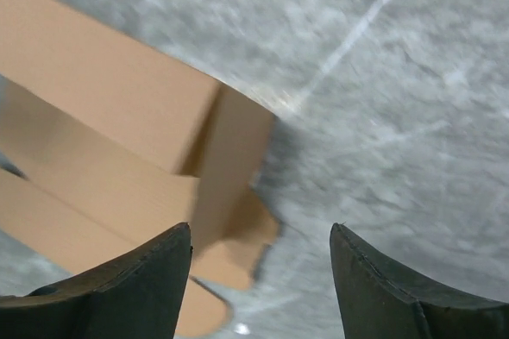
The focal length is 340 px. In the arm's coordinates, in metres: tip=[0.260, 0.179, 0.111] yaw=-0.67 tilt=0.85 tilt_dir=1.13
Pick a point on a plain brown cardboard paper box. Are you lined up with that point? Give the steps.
Plain brown cardboard paper box: at (110, 126)
Going straight down, the gripper lands at: (299, 207)
Error right in the image ~ -0.076 m
Error up in the image ~ 0.049 m
Image right, in the arm's axes = (cos(yaw), sin(yaw)) = (cos(-0.67), sin(-0.67)) = (0.784, -0.621)
Image up, in the arm's axes = (-sin(yaw), cos(yaw)) = (0.621, 0.784)
Move = error right * image right + error up * image up = -0.076 * (0.784, -0.621) + 0.049 * (0.621, 0.784) = (-0.029, 0.086) m
Target = tip + move = (0.260, 0.179) + (-0.029, 0.086) = (0.231, 0.265) m
Distance to move = sqrt((-0.029)**2 + 0.086**2) = 0.091 m
Lined up (within 0.02 m)? 0.091 >= 0.02, so no
